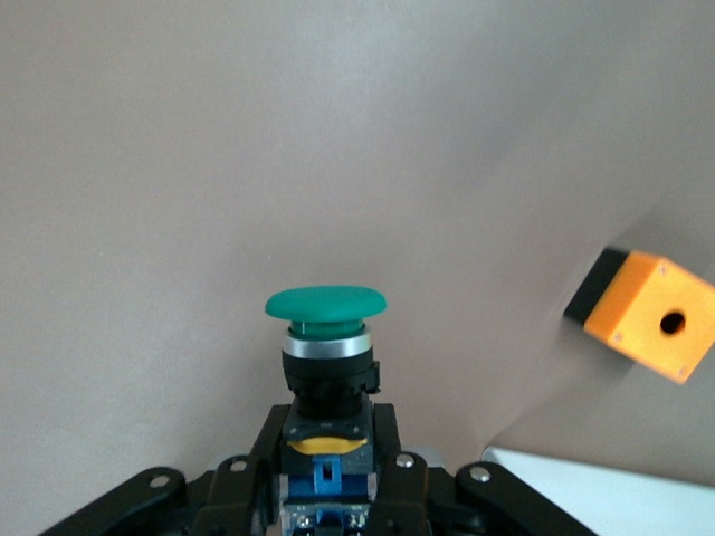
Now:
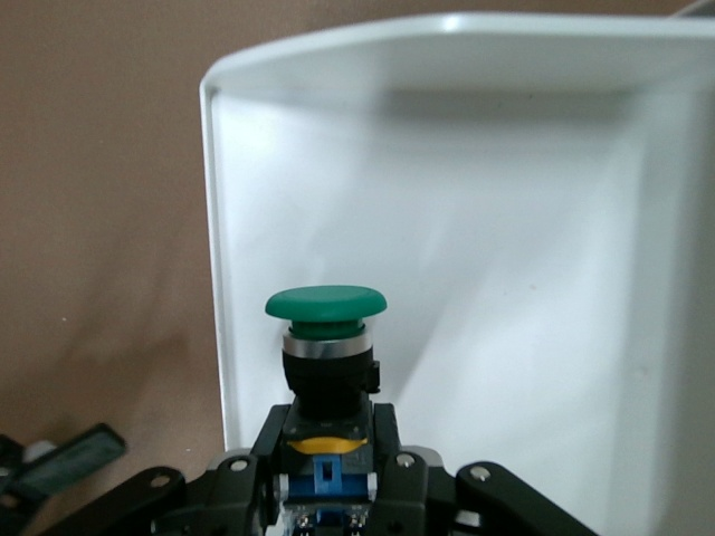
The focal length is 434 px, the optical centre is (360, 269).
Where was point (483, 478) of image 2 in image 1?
on the gripper
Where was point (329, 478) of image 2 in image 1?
moved
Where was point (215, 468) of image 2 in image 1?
on the gripper
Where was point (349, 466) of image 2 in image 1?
moved
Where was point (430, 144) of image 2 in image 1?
hidden
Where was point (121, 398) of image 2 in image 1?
out of view
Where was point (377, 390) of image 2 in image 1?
on the gripper
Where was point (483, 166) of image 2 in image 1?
hidden
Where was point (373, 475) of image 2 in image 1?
moved
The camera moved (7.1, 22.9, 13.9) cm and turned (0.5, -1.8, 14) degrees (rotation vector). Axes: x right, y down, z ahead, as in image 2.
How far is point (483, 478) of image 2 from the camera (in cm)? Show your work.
Match in image 1: it moves with the camera, so can't triangulate
Depth by eye: about 10.6 cm
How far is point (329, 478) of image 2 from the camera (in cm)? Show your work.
Match in image 1: it moved, so can't triangulate
Depth by eye: about 12.0 cm
